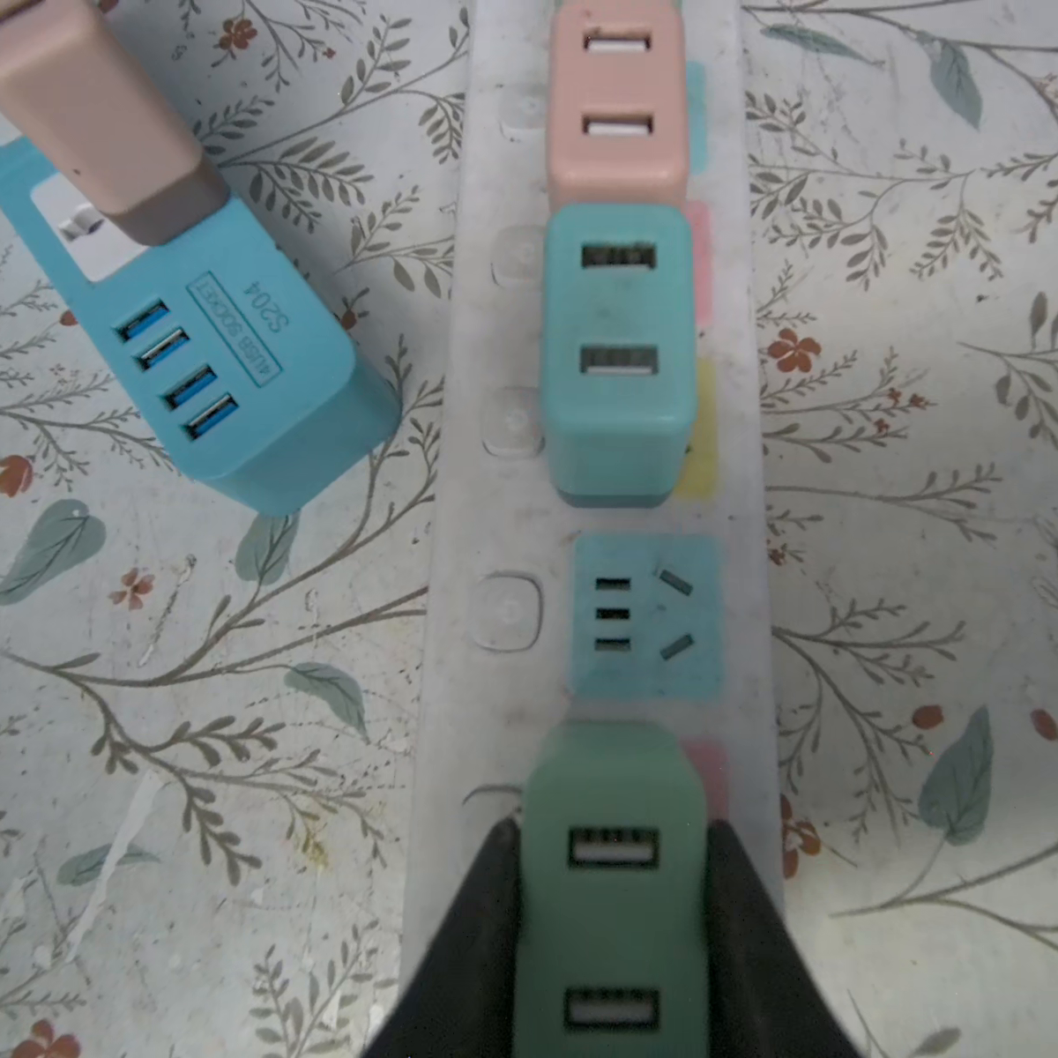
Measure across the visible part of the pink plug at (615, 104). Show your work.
True size ≈ 2.5 cm
Opposite edges: (548, 104), (687, 104)
Apparent size = 687 − 548 = 139 px
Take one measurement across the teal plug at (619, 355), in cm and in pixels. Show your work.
True size ≈ 2.5 cm
Opposite edges: (541, 355), (696, 355)
Apparent size = 696 − 541 = 155 px
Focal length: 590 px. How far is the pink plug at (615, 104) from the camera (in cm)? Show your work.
Depth = focal length × true size ÷ apparent size = 590 × 2.5 ÷ 139 = 10.6 cm
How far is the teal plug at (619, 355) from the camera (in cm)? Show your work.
Depth = focal length × true size ÷ apparent size = 590 × 2.5 ÷ 155 = 9.5 cm
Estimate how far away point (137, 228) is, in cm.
14.3
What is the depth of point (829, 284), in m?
0.185
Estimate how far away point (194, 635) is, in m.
0.160
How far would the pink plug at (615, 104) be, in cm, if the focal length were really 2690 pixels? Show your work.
Depth = focal length × true size ÷ apparent size = 2690 × 2.5 ÷ 139 = 48.4 cm
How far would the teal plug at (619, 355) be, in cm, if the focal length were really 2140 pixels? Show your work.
Depth = focal length × true size ÷ apparent size = 2140 × 2.5 ÷ 155 = 34.5 cm
